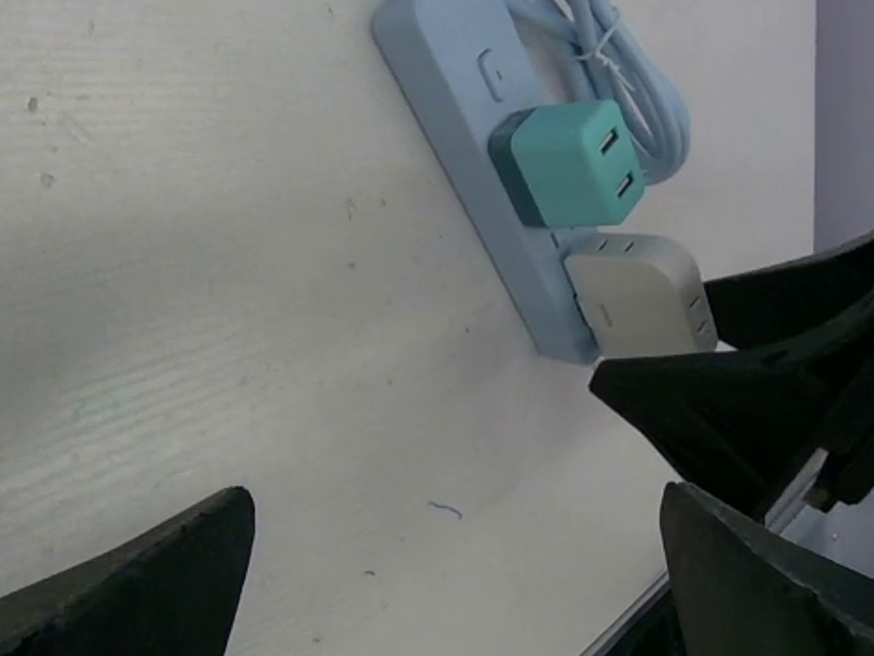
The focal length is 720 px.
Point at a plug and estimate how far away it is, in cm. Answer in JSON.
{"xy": [566, 159], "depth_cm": 24.5}
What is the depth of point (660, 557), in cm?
46.7
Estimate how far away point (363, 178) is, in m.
0.258
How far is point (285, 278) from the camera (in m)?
0.241
